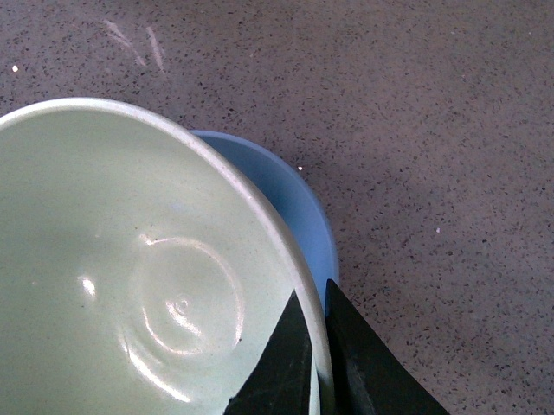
Given the surface at (80, 28) and the surface at (29, 130), return the one farther from the camera. Answer: the surface at (80, 28)
What's the range from the camera to the surface at (377, 142)? Answer: 23.2 centimeters
Tell which is farther away: the surface at (164, 170) or the surface at (409, 174). Answer: the surface at (409, 174)
Please tell me the depth of the surface at (474, 252) as seen from the camera. Answer: 22.0 centimeters
How far into the scene is the surface at (126, 198), counting from the camera? Answer: 12.8 centimeters
